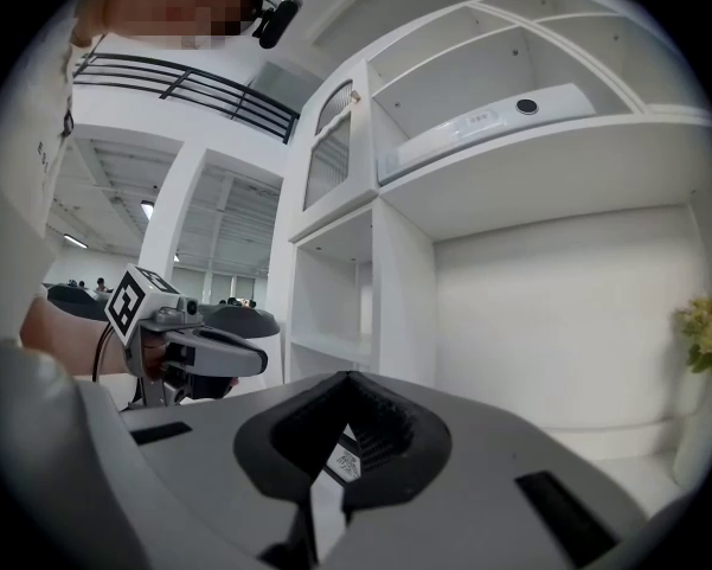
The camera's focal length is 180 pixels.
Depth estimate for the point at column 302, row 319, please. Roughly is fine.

450 mm

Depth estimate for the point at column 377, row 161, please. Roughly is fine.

273 mm

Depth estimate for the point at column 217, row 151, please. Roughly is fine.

1082 mm

